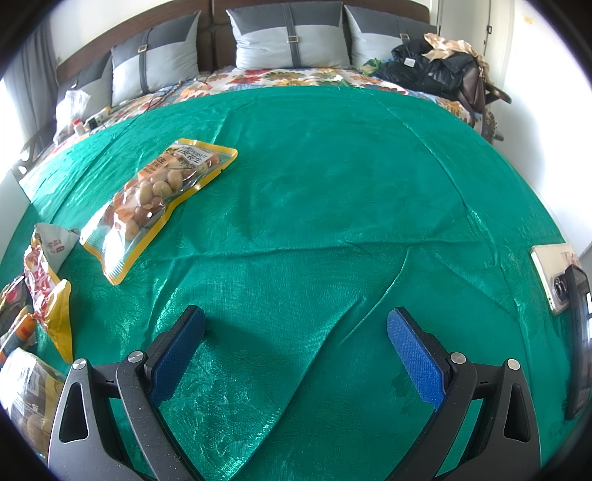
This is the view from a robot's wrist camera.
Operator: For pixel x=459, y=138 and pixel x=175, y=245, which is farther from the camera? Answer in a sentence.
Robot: My answer is pixel x=459, y=138.
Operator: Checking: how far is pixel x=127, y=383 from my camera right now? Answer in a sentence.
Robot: It's 4.9 cm away.
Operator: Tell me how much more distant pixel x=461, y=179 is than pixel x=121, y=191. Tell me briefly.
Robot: Close to 3.4 cm.
